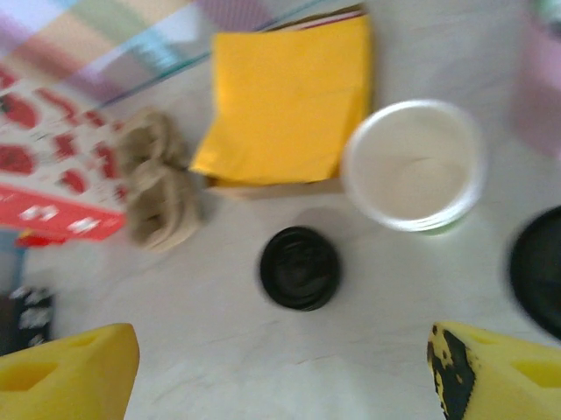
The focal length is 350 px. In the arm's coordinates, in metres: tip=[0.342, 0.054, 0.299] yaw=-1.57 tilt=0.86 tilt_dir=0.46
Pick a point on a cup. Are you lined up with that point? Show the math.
Cup: at (415, 157)
Spot straight below the gripper: (415, 318)
Gap right in the image ~ 0.025 m
Gap up in the image ~ 0.141 m
Image right, in the arm's axes = (cos(yaw), sin(yaw)) = (cos(-1.57), sin(-1.57)) = (0.001, -1.000)
Image up, in the arm's axes = (-sin(yaw), cos(yaw)) = (1.000, 0.001)
Move = gap right * image right + gap up * image up = 0.025 * (0.001, -1.000) + 0.141 * (1.000, 0.001) = (0.141, -0.025) m
Goal = tip + move = (0.342, 0.054) + (0.141, -0.025) = (0.483, 0.029) m
Distance to move = sqrt(0.141**2 + (-0.025)**2) = 0.143 m
Lined up (within 0.02 m)? 0.143 >= 0.02, so no
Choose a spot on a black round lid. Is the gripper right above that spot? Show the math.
Black round lid: at (299, 266)
Spot straight below the gripper: (415, 318)
Gap right in the image ~ -0.113 m
Gap up in the image ~ 0.057 m
Image right, in the arm's axes = (cos(yaw), sin(yaw)) = (cos(-1.57), sin(-1.57)) = (0.001, -1.000)
Image up, in the arm's axes = (-sin(yaw), cos(yaw)) = (1.000, 0.001)
Move = gap right * image right + gap up * image up = -0.113 * (0.001, -1.000) + 0.057 * (1.000, 0.001) = (0.057, 0.113) m
Goal = tip + move = (0.342, 0.054) + (0.057, 0.113) = (0.399, 0.167) m
Distance to move = sqrt(0.057**2 + 0.113**2) = 0.127 m
Lined up (within 0.02 m)? 0.127 >= 0.02, so no
